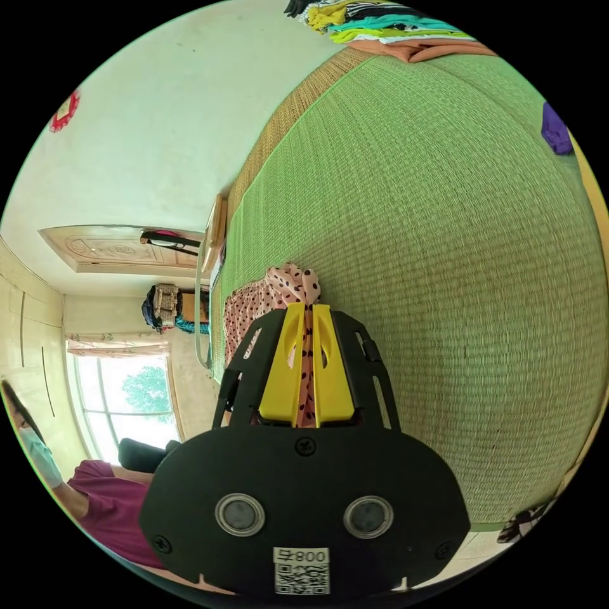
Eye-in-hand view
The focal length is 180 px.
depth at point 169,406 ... 237.0 centimetres
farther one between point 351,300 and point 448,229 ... point 351,300
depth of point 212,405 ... 267.3 centimetres
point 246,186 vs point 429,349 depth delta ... 44.7 centimetres
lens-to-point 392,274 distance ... 15.9 centimetres
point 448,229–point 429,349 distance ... 10.5 centimetres
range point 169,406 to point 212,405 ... 85.2 centimetres
